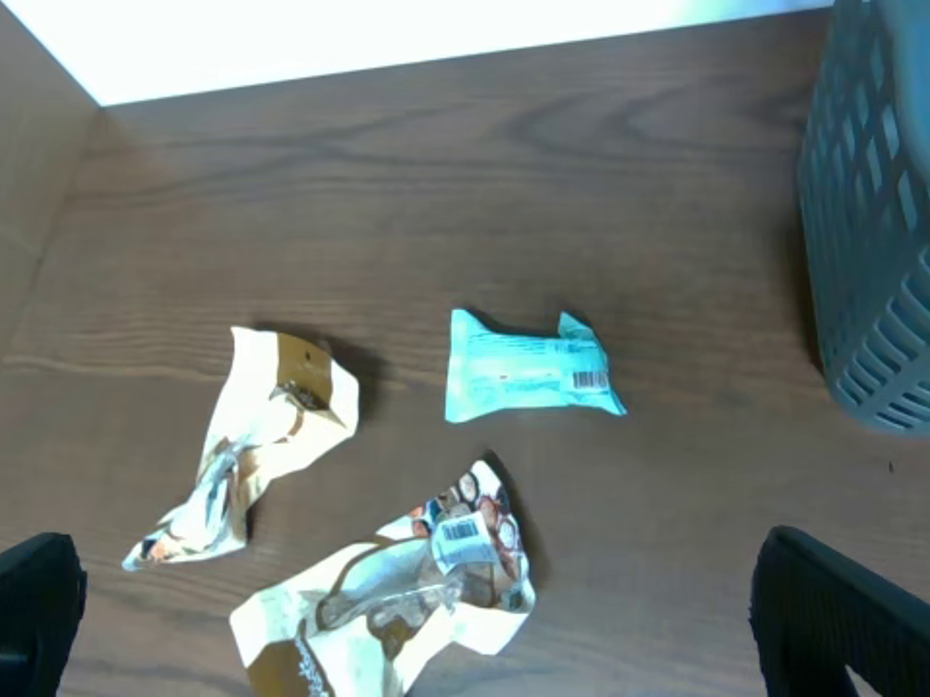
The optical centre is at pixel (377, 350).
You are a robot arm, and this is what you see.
Starting at the gripper's fingertips, how far do you go along each camera axis (x right, y down, z forward) to get to the barcode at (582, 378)? Answer in centimetres as x, y, z.
Answer:
13.9, -1.4, 33.2
